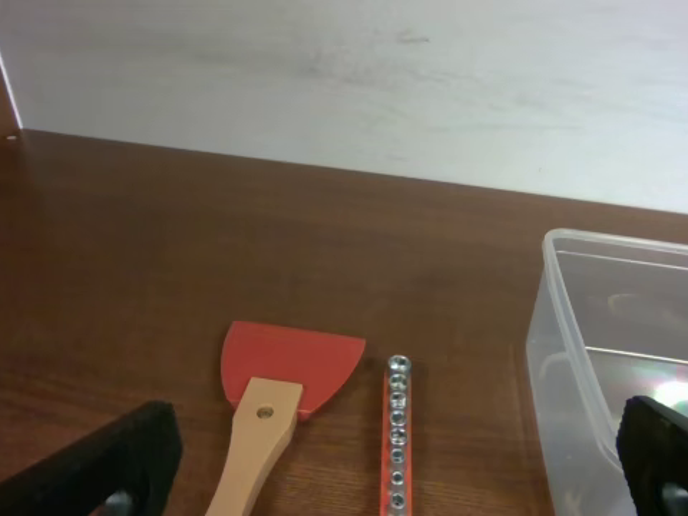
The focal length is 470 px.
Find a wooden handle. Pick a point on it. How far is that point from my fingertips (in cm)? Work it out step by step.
Where the fingertips would meet: at (397, 423), depth ~ 9.5 cm
Wooden handle: at (265, 413), depth ~ 27.7 cm
Forward = object depth - fingertip depth = 27.7 - 9.5 = 18.2 cm
Right of the fingertips ~ -8.0 cm
Down from the fingertips ~ 5.8 cm
Straight-line distance = sqrt(forward**2 + right**2 + down**2) = sqrt(18.2**2 + (-8.0)**2 + 5.8**2) = 20.7 cm
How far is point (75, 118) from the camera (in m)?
0.616
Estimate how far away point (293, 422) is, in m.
0.275
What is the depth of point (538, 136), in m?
0.585
